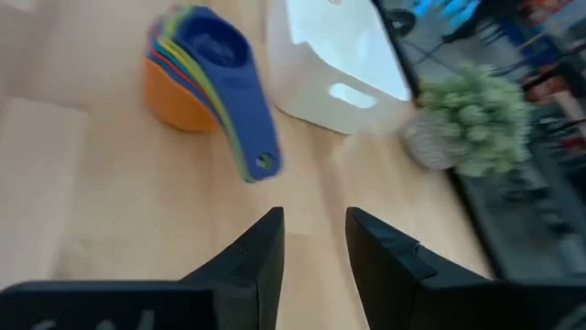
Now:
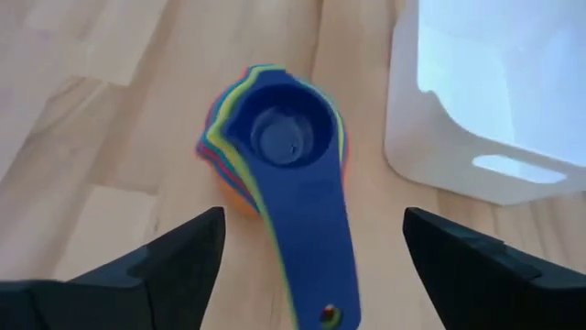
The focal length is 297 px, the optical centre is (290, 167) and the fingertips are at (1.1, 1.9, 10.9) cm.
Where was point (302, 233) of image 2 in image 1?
[242, 109]
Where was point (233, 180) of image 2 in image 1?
[183, 77]
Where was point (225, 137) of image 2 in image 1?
[177, 43]
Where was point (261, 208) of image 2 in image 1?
[212, 95]
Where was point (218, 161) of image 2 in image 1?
[168, 63]
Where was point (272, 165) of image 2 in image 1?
[215, 66]
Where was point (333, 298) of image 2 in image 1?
[265, 148]
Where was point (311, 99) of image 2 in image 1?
[231, 31]
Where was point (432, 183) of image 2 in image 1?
[303, 117]
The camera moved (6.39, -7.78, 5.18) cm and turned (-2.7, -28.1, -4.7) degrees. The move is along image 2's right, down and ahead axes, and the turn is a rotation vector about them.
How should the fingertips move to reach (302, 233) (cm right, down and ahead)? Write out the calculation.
In image 1: (242, 109)
Lens distortion: small
With the camera's turn undone = (242, 109) rotated by (2.7, 28.1, 4.7) degrees = (398, 93)
Parallax in y = 93 − 233 = -140 px
Pixels from centre = 93 − 167 = -74 px
Depth = (focal length × move down − pixels from centre × move ahead) / parallax = (297 × (-7.78) − (-74) × 5.18) / (-140) = (-2310.66 − (-383.32)) / (-140) = -1927.34 / (-140) = 13.8 cm
Right of the camera = (x − centre x) × depth / focal length = (302 − 290) × 13.8 / 297 = 0.6 cm
Down from the camera = (y − centre y) × depth / focal length = (233 − 167) × 13.8 / 297 = 3.1 cm
Offset = (right, down, depth) − fingertips = (0.6, 3.1, 13.8) − (1.1, 1.9, 10.9) = (-0.5, 1.2, 2.9) cm
Is that point where the fingertips would close? no
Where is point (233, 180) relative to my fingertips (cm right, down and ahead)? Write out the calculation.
In image 1: (183, 77)
Lens distortion: small
With the camera's turn undone = (183, 77) rotated by (2.7, 28.1, 4.7) degrees = (341, 63)
Parallax in y = 63 − 180 = -117 px
Pixels from centre = 63 − 167 = -104 px
Depth = (focal length × move down − pixels from centre × move ahead) / parallax = (297 × (-7.78) − (-104) × 5.18) / (-117) = (-2310.66 − (-538.72)) / (-117) = -1771.94 / (-117) = 15.1 cm
Right of the camera = (x − centre x) × depth / focal length = (233 − 290) × 15.1 / 297 = -2.9 cm
Down from the camera = (y − centre y) × depth / focal length = (180 − 167) × 15.1 / 297 = 0.7 cm
Offset = (right, down, depth) − fingertips = (-2.9, 0.7, 15.1) − (1.1, 1.9, 10.9) = (-4.0, -1.2, 4.2) cm
Is that point where the fingertips would close? no
